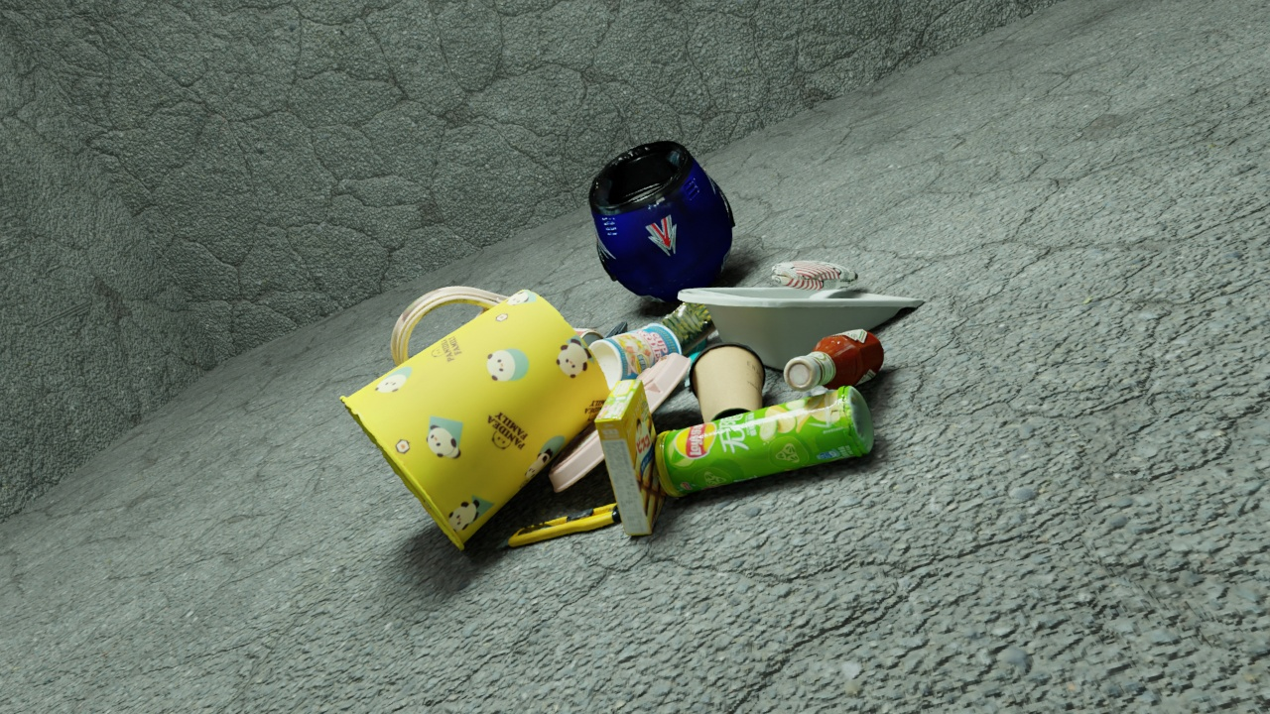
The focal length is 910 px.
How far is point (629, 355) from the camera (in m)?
1.19
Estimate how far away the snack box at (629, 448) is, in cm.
94.7
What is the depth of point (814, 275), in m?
1.22
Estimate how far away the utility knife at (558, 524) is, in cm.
101.8
